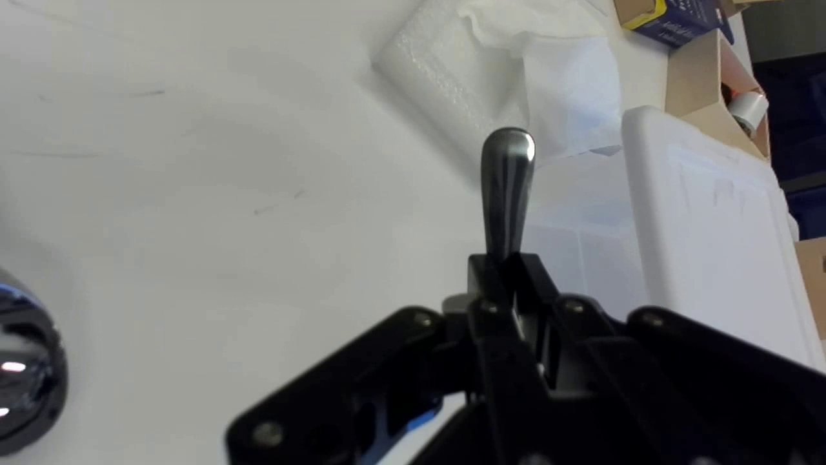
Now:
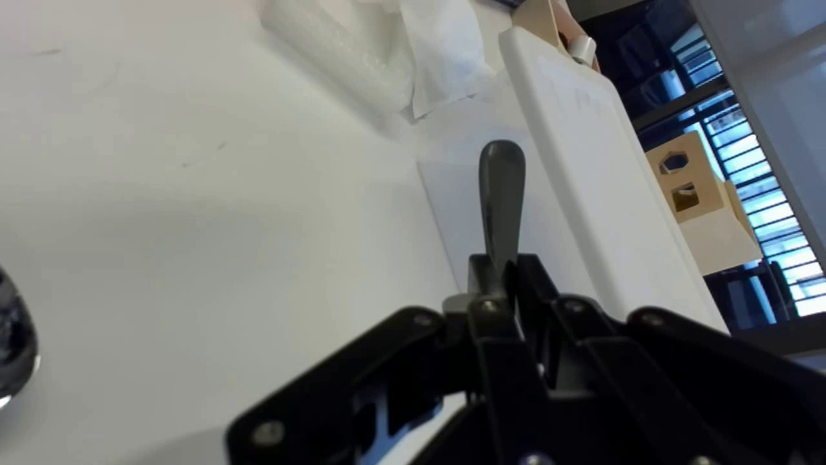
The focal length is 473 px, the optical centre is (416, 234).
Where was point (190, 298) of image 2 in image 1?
[226, 353]
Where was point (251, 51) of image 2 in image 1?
[353, 95]
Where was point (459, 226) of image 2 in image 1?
hidden
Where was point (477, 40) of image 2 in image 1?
[614, 90]
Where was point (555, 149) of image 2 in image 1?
[664, 261]
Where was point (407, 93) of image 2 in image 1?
hidden
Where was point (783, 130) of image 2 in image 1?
out of view
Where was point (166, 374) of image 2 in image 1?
[182, 429]
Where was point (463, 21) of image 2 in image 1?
[599, 70]
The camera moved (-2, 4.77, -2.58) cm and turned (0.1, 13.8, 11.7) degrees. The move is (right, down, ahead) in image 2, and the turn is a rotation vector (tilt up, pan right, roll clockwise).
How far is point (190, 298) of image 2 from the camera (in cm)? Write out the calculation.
In image 1: (226, 353)
Lens distortion: small
Corrected for the turn = (226, 353) rotated by (-0.1, -13.8, -11.7) degrees = (111, 423)
Shift in y = 423 - 298 = 125 px
Pixels from centre = 423 - 234 = 189 px
Depth = (focal length * move down - pixels from centre * move ahead) / shift = (473 * 4.77 - 189 * (-2.58)) / 125 = (2256.21 - (-487.62)) / 125 = 2743.83 / 125 = 22.0 cm
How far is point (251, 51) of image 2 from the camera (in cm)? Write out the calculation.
In image 1: (353, 95)
Lens distortion: small
Corrected for the turn = (353, 95) rotated by (-0.1, -13.8, -11.7) degrees = (202, 115)
Shift in y = 115 - 51 = 64 px
Pixels from centre = 115 - 234 = -119 px
Depth = (focal length * move down - pixels from centre * move ahead) / shift = (473 * 4.77 - (-119) * (-2.58)) / 64 = (2256.21 - 307.02) / 64 = 1949.19 / 64 = 30.5 cm
